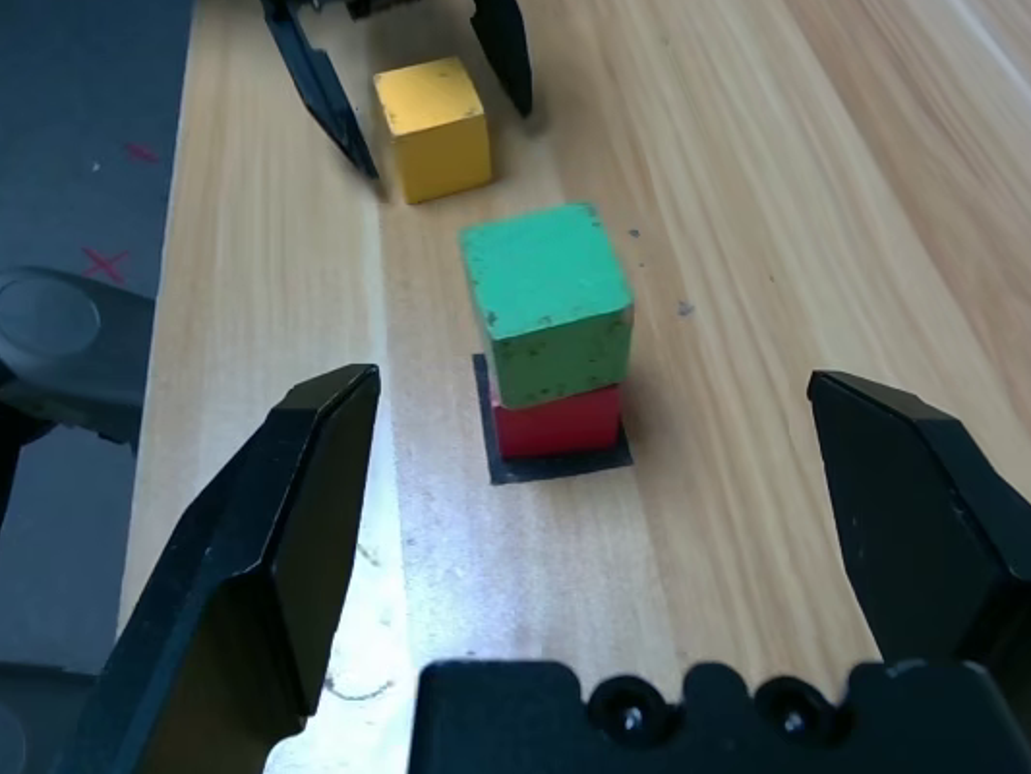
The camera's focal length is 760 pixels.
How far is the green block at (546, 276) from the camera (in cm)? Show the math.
Actual size: about 5.5 cm
Endpoints: (529, 213), (577, 391)
Size in pixels = sqrt((577 - 529)^2 + (391 - 213)^2) = 184 px
Distance from the camera = focal length * actual size / size in pixels = 760 * 5.5 / 184 = 22.7 cm
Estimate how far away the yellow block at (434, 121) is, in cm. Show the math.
Actual size: about 5.5 cm
Endpoints: (420, 65), (453, 192)
Size in pixels = sqrt((453 - 420)^2 + (192 - 65)^2) = 131 px
Distance from the camera = focal length * actual size / size in pixels = 760 * 5.5 / 131 = 31.9 cm
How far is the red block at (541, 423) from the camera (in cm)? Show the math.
Actual size: about 4.1 cm
Endpoints: (495, 426), (618, 418)
Size in pixels = sqrt((618 - 495)^2 + (426 - 418)^2) = 123 px
Distance from the camera = focal length * actual size / size in pixels = 760 * 4.1 / 123 = 25.3 cm
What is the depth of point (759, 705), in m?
0.061
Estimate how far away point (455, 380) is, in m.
0.285
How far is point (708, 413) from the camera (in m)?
0.273
